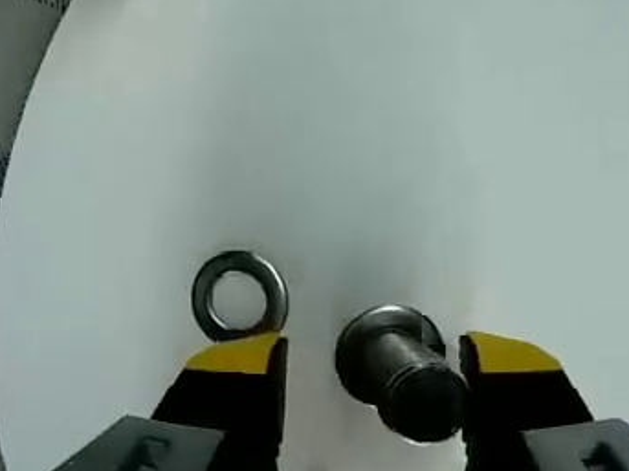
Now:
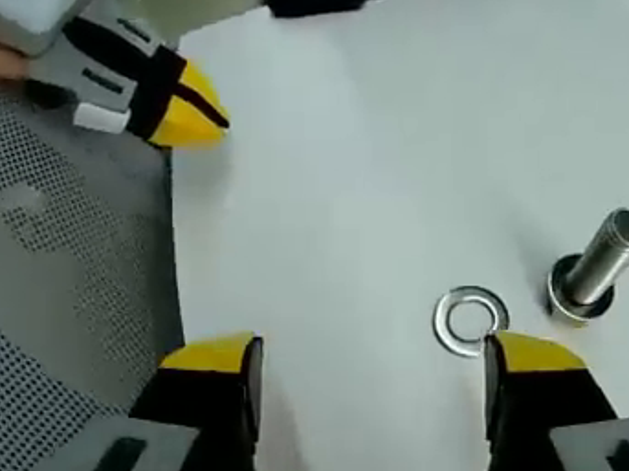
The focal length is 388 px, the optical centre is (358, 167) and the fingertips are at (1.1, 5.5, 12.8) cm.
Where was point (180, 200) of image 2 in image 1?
out of view
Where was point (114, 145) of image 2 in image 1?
out of view
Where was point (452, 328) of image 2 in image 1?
[212, 302]
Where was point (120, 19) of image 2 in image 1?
out of view
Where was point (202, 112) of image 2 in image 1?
out of view
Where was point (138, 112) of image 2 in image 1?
out of view
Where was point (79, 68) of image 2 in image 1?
out of view
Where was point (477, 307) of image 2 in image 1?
[253, 285]
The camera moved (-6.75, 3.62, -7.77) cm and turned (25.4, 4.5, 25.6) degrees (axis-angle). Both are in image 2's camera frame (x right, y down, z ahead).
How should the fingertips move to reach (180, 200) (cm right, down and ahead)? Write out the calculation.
In image 1: out of view, so can't triangulate
Estimated depth: about 24.2 cm
Right of the camera: about -12.0 cm
Down from the camera: about 2.3 cm
Offset = (right, down, depth) - fingertips = (-12.0, 2.3, 24.2) - (1.1, 5.5, 12.8) = (-13.1, -3.2, 11.4) cm
Is that point where the fingertips would close? no
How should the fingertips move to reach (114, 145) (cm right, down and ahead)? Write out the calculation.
In image 1: out of view, so can't triangulate
Estimated depth: about 23.3 cm
Right of the camera: about -17.1 cm
Down from the camera: about -1.5 cm
Offset = (right, down, depth) - fingertips = (-17.1, -1.5, 23.3) - (1.1, 5.5, 12.8) = (-18.2, -7.0, 10.5) cm
Is that point where the fingertips would close? no
